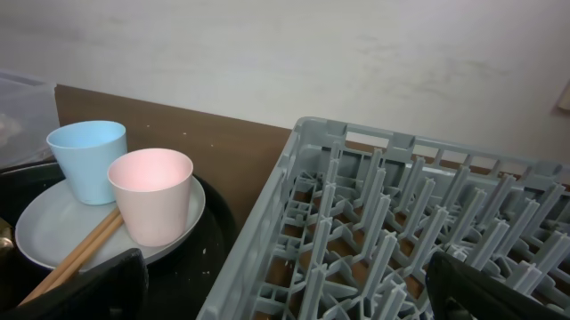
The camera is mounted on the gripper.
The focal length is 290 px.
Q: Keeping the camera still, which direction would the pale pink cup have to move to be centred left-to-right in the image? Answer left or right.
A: right
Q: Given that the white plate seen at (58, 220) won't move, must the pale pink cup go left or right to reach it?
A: left
